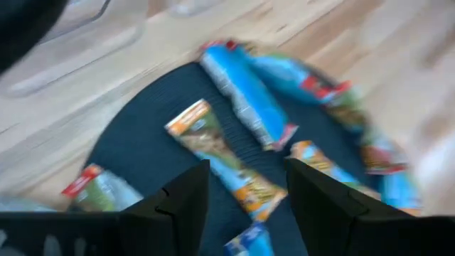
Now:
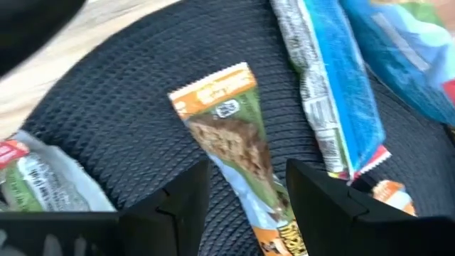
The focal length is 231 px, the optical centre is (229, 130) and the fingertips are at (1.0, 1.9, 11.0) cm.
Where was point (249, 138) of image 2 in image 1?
[215, 135]
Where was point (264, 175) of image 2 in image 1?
[228, 153]
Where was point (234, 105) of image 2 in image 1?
[202, 121]
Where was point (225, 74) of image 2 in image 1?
[193, 107]
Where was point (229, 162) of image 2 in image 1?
[207, 152]
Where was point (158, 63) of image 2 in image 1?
[154, 112]
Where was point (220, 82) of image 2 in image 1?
[191, 113]
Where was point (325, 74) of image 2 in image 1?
[242, 95]
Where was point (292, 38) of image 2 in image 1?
[219, 83]
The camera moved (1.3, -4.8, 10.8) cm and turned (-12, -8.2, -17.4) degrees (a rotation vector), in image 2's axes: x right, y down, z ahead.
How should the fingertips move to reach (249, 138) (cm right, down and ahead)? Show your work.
In image 1: (215, 135)
Lens distortion: small
Corrected for the turn = (215, 135) rotated by (12, 8.2, 17.4) degrees = (254, 87)
Shift in y = 87 - 138 = -51 px
Pixels from centre = 87 - 130 = -43 px
Depth = (focal length × move down - pixels from centre × move ahead) / shift = (231 × (-4.8) - (-43) × 10.8) / (-51) = (-1108.8 - (-464.4)) / (-51) = -644.4 / (-51) = 12.6 cm
Right of the camera = (x - centre x) × depth / focal length = (249 - 229) × 12.6 / 231 = 1.1 cm
Down from the camera = (y - centre y) × depth / focal length = (138 - 130) × 12.6 / 231 = 0.4 cm
From the fingertips = (right, down, depth) - fingertips = (1.1, 0.4, 12.6) - (1.0, 1.9, 11.0) = (0.1, -1.5, 1.6) cm
Would the fingertips close on that exact spot? no
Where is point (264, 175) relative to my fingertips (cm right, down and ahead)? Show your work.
In image 1: (228, 153)
Lens distortion: small
Corrected for the turn = (228, 153) rotated by (12, 8.2, 17.4) degrees = (261, 109)
Shift in y = 109 - 175 = -66 px
Pixels from centre = 109 - 130 = -21 px
Depth = (focal length × move down - pixels from centre × move ahead) / shift = (231 × (-4.8) - (-21) × 10.8) / (-66) = (-1108.8 - (-226.8)) / (-66) = -882 / (-66) = 13.4 cm
Right of the camera = (x - centre x) × depth / focal length = (264 - 229) × 13.4 / 231 = 2.0 cm
Down from the camera = (y - centre y) × depth / focal length = (175 - 130) × 13.4 / 231 = 2.6 cm
From the fingertips = (right, down, depth) - fingertips = (2.0, 2.6, 13.4) - (1.0, 1.9, 11.0) = (1.0, 0.7, 2.4) cm
Would the fingertips close on that exact spot? no
